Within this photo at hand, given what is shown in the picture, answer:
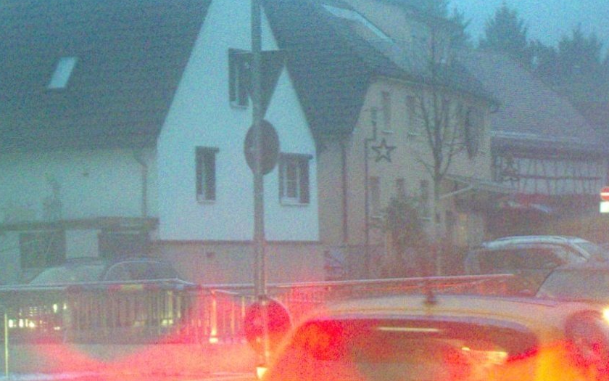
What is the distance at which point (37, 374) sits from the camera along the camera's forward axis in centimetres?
2812

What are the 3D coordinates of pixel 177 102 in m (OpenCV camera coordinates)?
(-2.97, -2.05, 58.37)

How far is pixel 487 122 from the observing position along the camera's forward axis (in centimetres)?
4702

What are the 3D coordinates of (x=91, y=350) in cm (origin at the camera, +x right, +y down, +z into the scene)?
(-255, 189, 2962)

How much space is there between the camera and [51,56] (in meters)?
60.9

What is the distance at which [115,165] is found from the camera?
5867cm

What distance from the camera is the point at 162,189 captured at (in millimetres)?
58009

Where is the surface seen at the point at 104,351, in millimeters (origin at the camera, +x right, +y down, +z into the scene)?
(-2380, 1902, 29508)

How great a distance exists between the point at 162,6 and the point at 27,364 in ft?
108

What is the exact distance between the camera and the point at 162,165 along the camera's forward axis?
58.0 meters

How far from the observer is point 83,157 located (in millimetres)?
58893

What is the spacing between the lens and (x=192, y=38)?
197 ft

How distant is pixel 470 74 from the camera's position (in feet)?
154
